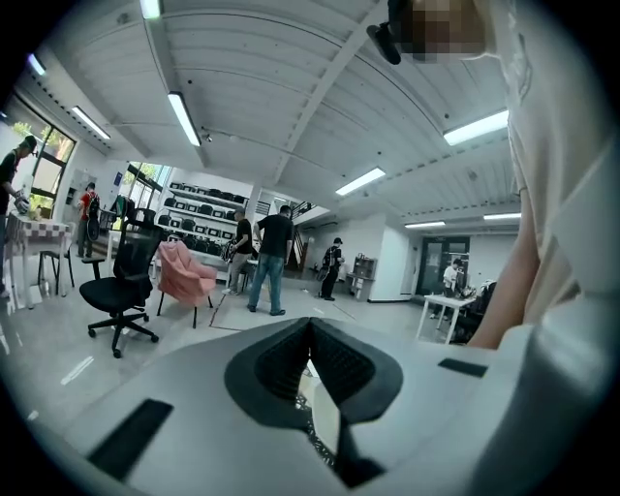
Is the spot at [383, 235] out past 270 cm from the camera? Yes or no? yes
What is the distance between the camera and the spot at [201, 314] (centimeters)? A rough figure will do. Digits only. 159
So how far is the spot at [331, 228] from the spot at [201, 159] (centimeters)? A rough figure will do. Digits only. 508
